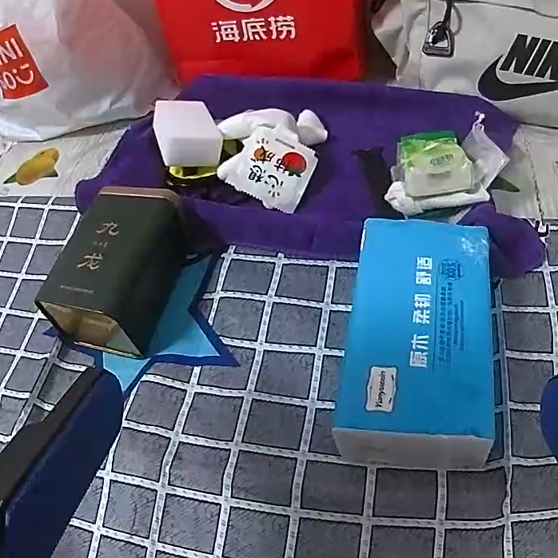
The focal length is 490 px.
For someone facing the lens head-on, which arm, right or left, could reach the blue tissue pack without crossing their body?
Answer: Left.
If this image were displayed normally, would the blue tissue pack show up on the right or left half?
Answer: Right.
